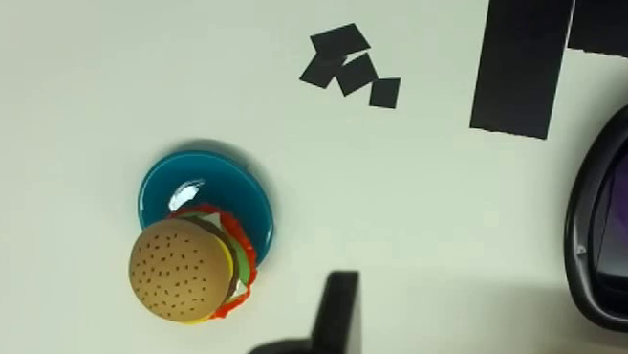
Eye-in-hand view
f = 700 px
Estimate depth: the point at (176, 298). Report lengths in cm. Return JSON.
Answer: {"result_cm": 46.8}
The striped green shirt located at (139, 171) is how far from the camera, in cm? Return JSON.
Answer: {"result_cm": null}
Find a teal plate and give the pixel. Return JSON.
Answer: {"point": [221, 179]}
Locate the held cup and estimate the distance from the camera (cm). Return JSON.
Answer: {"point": null, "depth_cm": null}
